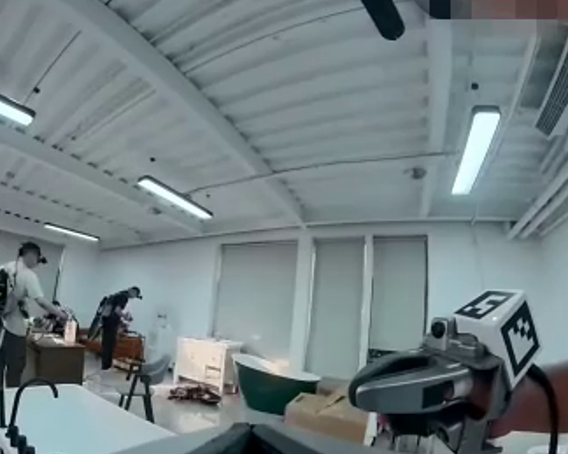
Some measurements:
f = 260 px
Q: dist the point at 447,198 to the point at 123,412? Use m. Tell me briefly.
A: About 4.08 m apart.
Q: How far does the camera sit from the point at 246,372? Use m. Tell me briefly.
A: The point at 246,372 sits about 3.18 m away.
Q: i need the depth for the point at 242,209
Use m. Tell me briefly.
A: Depth: 4.27 m.
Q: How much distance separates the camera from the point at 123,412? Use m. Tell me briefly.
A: 1.12 m from the camera.
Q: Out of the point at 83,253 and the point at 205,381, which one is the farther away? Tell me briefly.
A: It would be the point at 83,253.
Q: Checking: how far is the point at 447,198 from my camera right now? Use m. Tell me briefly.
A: 3.35 m or so.
